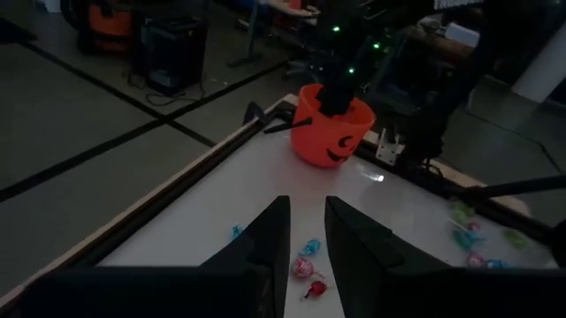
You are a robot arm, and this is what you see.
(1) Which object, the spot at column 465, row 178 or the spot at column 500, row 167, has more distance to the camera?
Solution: The spot at column 500, row 167.
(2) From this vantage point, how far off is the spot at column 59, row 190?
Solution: 4.5 feet.
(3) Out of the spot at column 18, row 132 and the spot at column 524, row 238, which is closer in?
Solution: The spot at column 524, row 238.
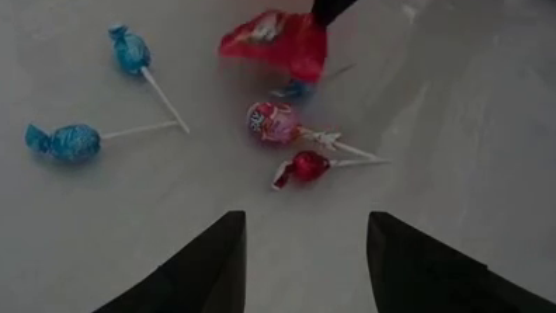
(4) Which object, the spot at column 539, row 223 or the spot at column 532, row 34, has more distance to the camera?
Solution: The spot at column 532, row 34.
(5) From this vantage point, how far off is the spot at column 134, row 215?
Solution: 0.8 feet.
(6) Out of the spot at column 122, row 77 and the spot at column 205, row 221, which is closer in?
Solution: The spot at column 205, row 221.
